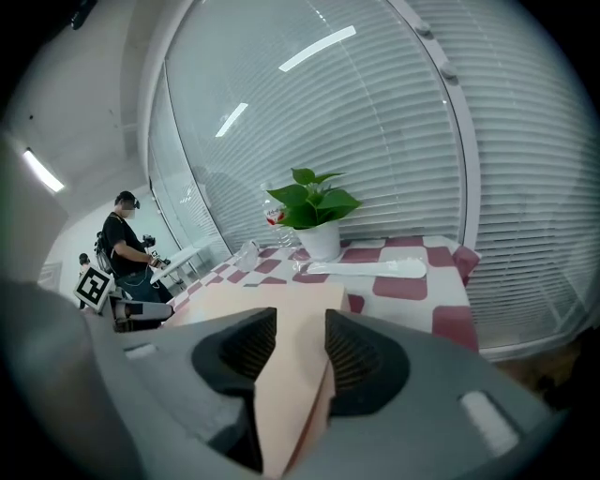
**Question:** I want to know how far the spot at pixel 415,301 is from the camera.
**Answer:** 0.155 m

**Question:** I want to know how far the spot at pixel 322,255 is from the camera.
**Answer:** 0.320 m

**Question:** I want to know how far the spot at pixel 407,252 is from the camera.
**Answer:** 0.246 m

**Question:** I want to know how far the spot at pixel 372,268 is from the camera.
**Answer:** 0.245 m

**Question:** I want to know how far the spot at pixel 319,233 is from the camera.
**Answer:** 0.291 m

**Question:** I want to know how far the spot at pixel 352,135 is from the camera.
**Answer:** 0.264 m

